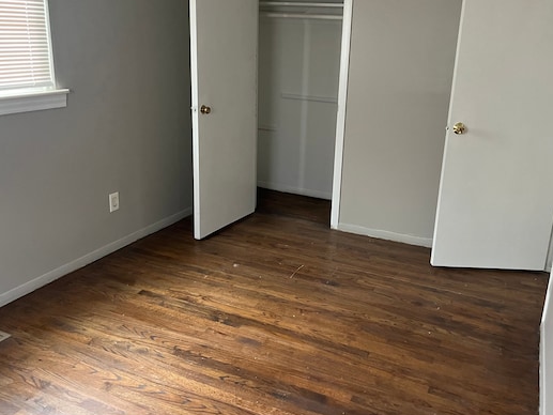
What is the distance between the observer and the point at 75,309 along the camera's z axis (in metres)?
2.70

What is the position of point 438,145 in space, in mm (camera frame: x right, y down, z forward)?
(1062, -404, 3361)

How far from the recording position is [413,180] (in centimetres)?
350

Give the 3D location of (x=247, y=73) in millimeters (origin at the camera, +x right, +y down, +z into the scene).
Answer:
(-204, -951, 3663)

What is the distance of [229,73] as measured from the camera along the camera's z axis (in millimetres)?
3467

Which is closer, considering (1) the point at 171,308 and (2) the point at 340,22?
(1) the point at 171,308

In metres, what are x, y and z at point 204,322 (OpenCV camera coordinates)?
(-0.35, 0.57, 2.61)

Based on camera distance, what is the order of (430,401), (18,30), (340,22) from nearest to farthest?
1. (430,401)
2. (18,30)
3. (340,22)

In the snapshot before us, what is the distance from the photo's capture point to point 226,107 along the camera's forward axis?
3500 mm

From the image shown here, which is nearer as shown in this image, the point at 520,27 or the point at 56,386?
the point at 56,386

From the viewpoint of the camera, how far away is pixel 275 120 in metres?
4.68

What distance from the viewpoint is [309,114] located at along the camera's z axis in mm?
4511

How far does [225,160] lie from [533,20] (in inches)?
82.1

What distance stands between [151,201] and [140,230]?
0.69 ft

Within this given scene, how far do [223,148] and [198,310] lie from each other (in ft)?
4.19

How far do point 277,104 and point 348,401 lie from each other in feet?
10.1

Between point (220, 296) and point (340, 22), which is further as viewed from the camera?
point (340, 22)

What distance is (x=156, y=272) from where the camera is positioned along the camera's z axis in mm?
3127

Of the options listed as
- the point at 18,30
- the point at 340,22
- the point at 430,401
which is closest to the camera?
the point at 430,401

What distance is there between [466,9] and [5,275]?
2.80 m

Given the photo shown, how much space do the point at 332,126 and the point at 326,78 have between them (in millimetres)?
410

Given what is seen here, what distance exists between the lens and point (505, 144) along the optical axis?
297cm

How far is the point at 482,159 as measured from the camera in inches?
119
